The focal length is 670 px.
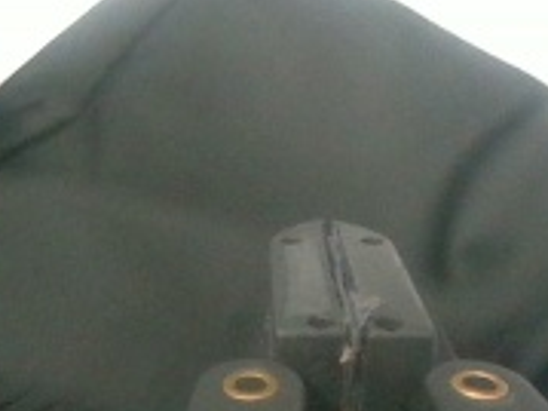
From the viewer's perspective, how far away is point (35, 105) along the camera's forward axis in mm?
220

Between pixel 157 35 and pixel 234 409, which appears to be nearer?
pixel 234 409

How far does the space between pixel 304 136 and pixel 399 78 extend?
3.9cm

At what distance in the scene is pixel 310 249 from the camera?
0.331 ft

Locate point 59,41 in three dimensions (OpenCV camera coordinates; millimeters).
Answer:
(-75, -57, 234)

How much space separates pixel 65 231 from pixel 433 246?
4.25 inches

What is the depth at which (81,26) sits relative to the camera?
23.8cm

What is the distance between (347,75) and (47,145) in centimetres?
10.2

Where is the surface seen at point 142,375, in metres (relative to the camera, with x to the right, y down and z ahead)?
(-0.036, 0.046, 0.176)

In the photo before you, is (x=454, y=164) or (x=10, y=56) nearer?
(x=454, y=164)

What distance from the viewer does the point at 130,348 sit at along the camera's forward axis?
0.181 m

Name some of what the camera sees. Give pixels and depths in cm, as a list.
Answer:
- black cloth (225,219): 19.9 cm

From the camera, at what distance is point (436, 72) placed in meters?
0.225

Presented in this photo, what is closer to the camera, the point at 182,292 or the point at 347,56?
the point at 182,292

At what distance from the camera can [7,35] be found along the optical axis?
0.267 m

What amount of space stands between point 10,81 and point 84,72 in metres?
0.026

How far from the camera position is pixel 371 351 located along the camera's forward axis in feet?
0.256

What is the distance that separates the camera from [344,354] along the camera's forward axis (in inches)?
3.11
